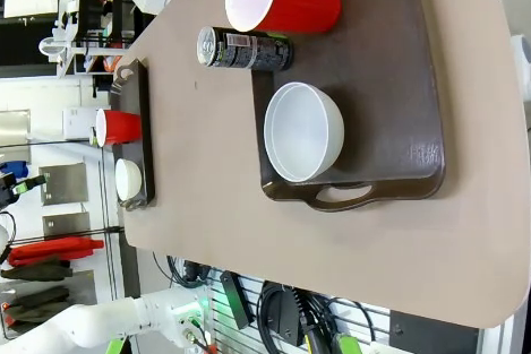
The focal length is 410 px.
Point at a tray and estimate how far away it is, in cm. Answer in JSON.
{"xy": [371, 63], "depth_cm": 40.0}
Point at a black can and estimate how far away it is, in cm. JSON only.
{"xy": [228, 48], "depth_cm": 45.5}
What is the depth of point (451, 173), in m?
0.343
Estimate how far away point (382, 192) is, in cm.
39.6
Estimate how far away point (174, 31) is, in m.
0.816
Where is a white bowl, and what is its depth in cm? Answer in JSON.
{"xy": [303, 120], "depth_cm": 48.1}
